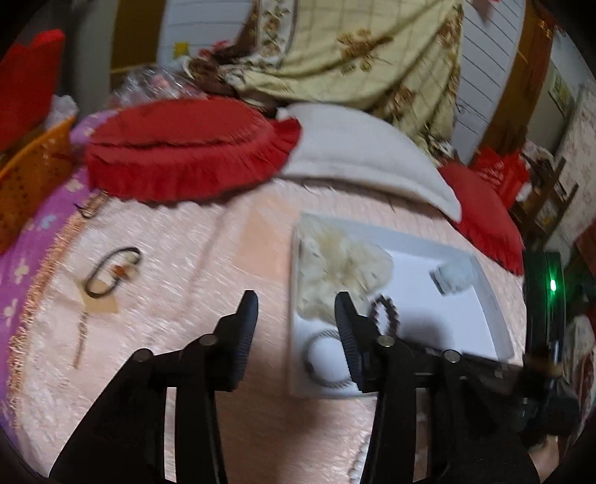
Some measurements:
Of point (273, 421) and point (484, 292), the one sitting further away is point (484, 292).
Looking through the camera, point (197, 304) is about 196 millimeters away.
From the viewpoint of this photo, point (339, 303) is 112 millimeters away.
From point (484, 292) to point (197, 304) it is 425 millimeters.
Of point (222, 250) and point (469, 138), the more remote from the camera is point (469, 138).
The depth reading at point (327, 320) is 209 millimeters.
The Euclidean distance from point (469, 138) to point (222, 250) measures 1413 millimeters.
